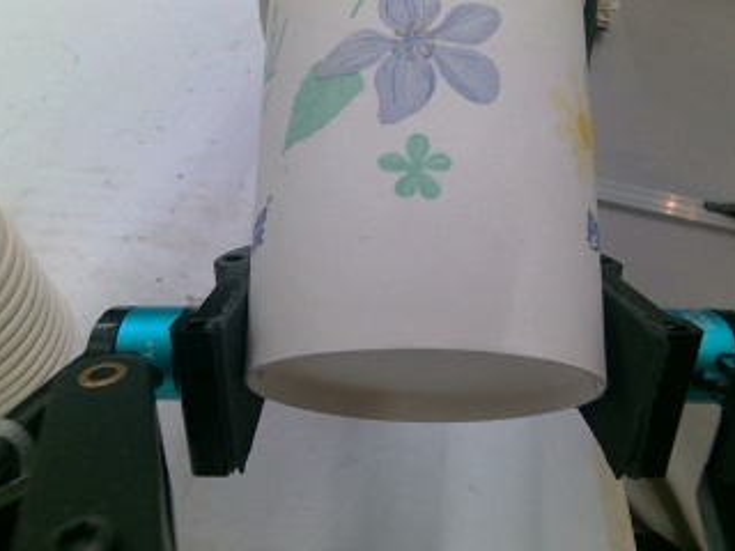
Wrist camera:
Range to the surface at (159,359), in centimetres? 7.0
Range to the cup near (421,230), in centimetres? 5.6
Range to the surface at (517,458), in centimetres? 17.9
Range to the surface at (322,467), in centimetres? 17.2
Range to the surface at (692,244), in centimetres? 115.7
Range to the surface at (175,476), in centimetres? 16.5
